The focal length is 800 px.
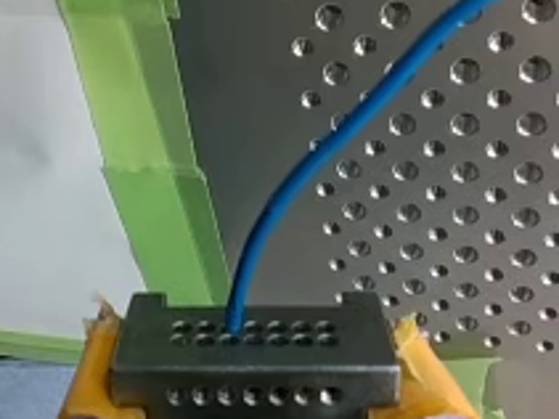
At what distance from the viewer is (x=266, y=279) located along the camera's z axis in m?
0.35

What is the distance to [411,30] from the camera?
0.818ft

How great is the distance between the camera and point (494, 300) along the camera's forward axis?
0.32 meters

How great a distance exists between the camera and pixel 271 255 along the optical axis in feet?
1.10

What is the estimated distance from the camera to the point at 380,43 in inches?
10.02

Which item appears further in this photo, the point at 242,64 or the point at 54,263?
the point at 54,263

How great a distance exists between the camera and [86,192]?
0.34 m

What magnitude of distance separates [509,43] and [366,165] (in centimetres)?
6.7

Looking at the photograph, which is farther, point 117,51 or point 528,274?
point 528,274

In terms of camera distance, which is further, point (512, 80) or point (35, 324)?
point (35, 324)

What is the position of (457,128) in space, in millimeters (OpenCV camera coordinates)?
(59, -27, 272)

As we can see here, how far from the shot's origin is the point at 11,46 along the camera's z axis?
0.964 ft

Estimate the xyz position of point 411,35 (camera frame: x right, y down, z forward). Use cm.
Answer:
(4.1, -5.3, 25.1)

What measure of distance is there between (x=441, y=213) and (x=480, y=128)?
4.1cm

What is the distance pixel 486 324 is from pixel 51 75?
0.20 meters

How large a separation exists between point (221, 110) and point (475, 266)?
115 mm

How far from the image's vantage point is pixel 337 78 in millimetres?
270

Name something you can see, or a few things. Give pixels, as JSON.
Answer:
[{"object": "blue cable", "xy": [411, 64]}]
